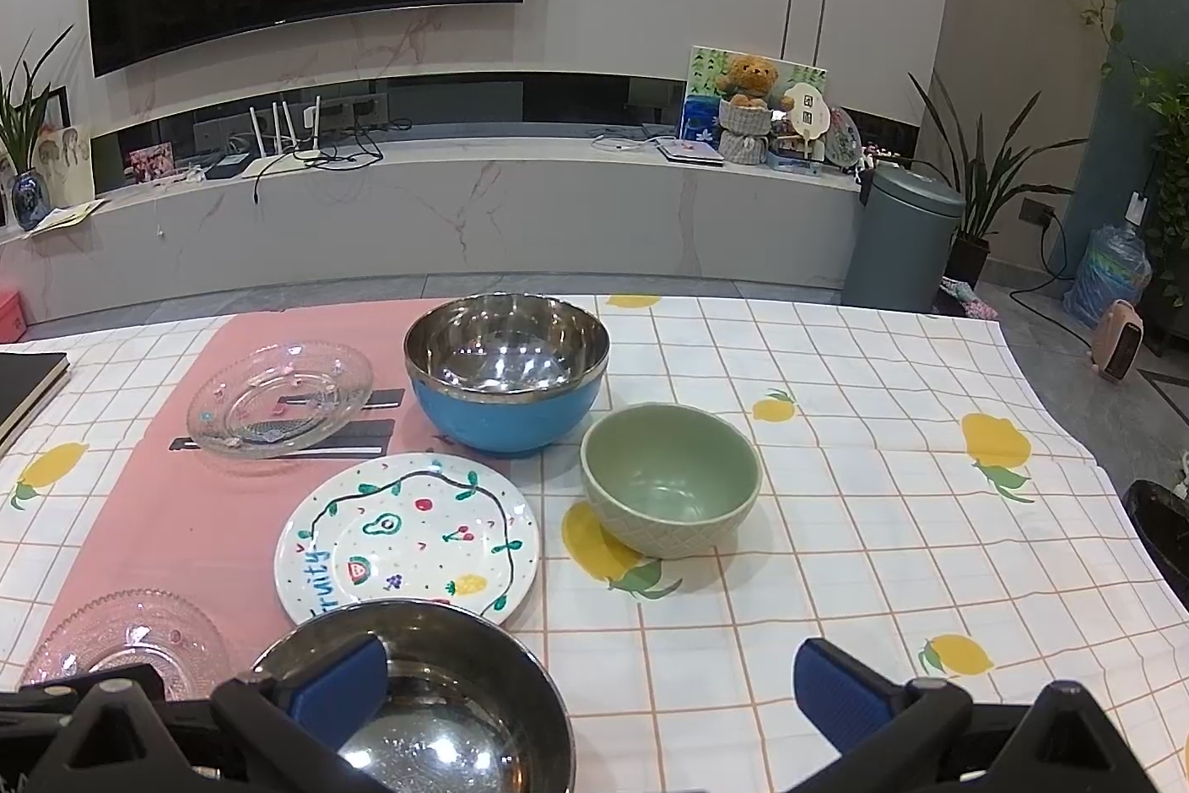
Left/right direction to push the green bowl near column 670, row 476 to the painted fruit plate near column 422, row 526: left.
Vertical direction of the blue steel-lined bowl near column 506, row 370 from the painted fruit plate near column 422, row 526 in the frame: up
